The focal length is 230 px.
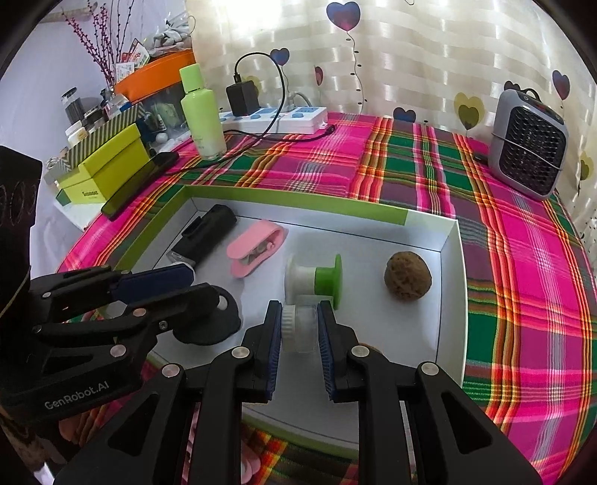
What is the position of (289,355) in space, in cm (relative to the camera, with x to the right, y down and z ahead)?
(-0.5, 6.3, 12.7)

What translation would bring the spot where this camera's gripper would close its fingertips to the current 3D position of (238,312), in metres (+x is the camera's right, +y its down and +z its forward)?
(-0.041, 0.006, 0.020)

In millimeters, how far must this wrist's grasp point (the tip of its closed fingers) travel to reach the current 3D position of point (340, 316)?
28

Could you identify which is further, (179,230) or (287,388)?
(179,230)

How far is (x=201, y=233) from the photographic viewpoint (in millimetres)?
177

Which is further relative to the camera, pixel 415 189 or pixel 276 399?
pixel 415 189

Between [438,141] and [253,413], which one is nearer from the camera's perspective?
[253,413]

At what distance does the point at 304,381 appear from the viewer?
0.116m

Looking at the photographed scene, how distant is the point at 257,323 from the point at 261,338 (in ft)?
0.187

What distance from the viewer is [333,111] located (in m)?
0.393

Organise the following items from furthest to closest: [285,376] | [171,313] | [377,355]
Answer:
1. [285,376]
2. [171,313]
3. [377,355]

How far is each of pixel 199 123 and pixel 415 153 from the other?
11.93 inches

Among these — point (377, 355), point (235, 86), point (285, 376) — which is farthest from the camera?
point (235, 86)

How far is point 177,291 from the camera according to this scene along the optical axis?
109mm

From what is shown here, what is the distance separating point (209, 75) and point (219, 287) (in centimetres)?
54.9

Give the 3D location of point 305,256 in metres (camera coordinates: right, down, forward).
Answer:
(0.006, 0.005, 0.171)

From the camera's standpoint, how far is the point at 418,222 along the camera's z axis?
0.143 m

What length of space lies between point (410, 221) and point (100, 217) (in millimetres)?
438

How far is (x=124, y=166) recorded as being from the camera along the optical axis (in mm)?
339

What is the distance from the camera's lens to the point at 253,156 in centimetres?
29.4

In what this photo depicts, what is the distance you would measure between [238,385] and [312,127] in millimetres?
344

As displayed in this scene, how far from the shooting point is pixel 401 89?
1.036ft

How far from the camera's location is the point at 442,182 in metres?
0.214

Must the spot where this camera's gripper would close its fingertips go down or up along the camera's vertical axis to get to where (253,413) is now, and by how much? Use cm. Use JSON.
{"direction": "down", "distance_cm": 5.7}

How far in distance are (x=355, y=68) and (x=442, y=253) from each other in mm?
387

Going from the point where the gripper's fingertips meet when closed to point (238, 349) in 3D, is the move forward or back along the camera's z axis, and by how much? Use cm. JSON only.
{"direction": "back", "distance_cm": 5.0}

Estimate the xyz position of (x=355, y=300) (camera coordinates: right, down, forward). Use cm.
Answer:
(3.8, 3.3, 14.4)
